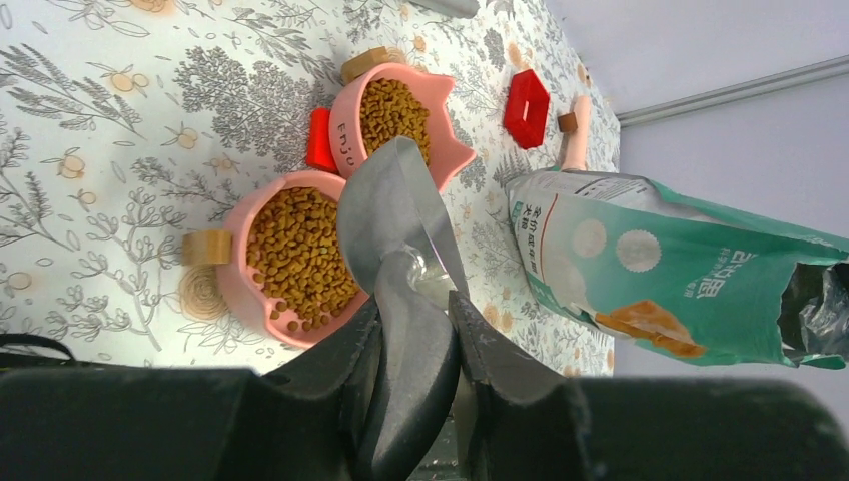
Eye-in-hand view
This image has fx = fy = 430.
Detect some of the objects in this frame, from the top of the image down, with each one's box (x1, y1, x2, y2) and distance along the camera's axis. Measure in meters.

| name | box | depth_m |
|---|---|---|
| wooden block | [341, 47, 389, 85] | 0.384 |
| pink bowl | [329, 63, 476, 192] | 0.431 |
| red plastic block | [504, 70, 550, 149] | 0.681 |
| brown pet food | [359, 79, 430, 166] | 0.385 |
| pink handle | [561, 96, 592, 170] | 0.768 |
| red plastic block | [305, 108, 339, 174] | 0.360 |
| wooden block | [558, 112, 578, 133] | 0.768 |
| green food bag | [507, 170, 849, 369] | 0.359 |
| pink bowl | [217, 171, 367, 349] | 0.264 |
| brown pet food | [246, 187, 358, 331] | 0.310 |
| wooden block | [181, 229, 232, 266] | 0.255 |

